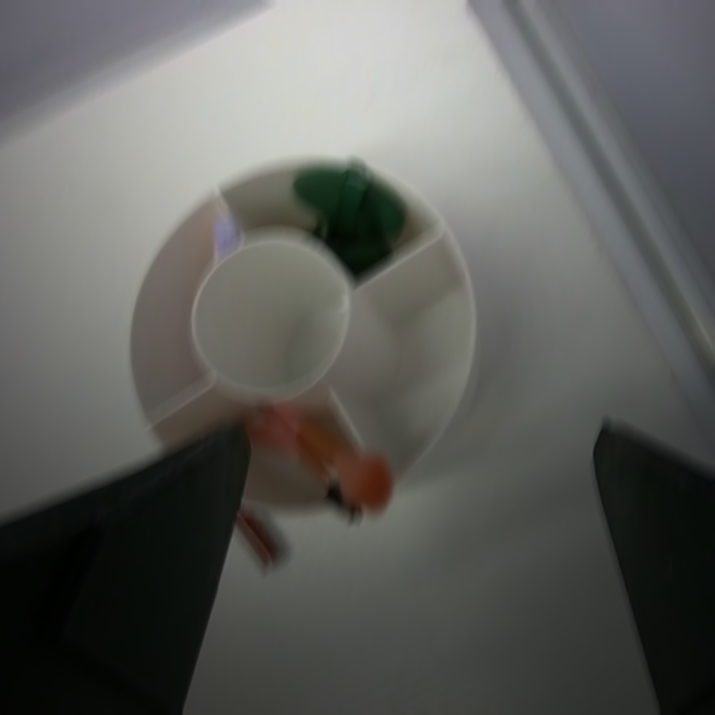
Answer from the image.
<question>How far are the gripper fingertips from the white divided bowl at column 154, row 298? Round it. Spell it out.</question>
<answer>sixteen centimetres</answer>
